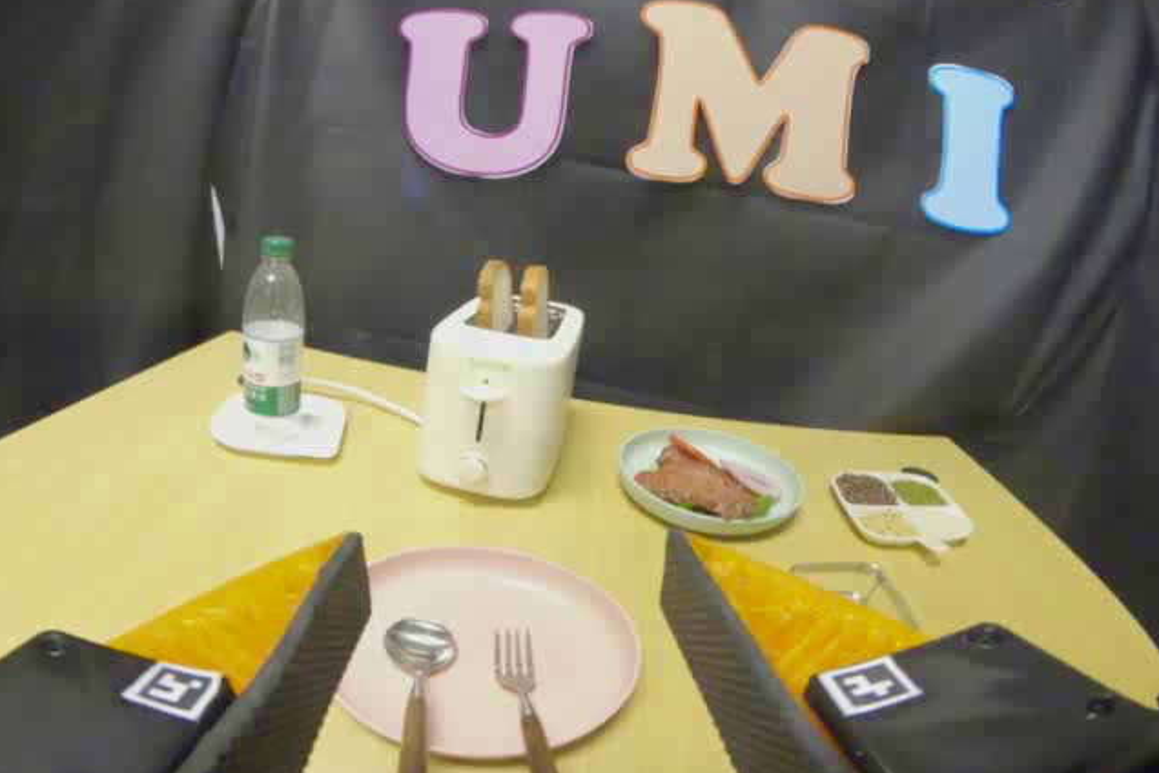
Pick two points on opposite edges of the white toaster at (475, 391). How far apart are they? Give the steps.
True size ≈ 12.5 cm
Edge pixels: (425, 383), (567, 406)
Apparent size = √((567 - 425)² + (406 - 383)²) = 144 px
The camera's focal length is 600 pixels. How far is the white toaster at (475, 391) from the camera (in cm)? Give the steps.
Distance = focal length × true size / apparent size = 600 × 12.5 / 144 = 52.1 cm
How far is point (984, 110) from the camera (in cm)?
71.3
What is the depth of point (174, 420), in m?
0.56
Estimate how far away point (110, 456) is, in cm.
45.6
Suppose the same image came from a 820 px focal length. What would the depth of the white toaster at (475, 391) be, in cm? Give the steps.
Distance = focal length × true size / apparent size = 820 × 12.5 / 144 = 71.2 cm
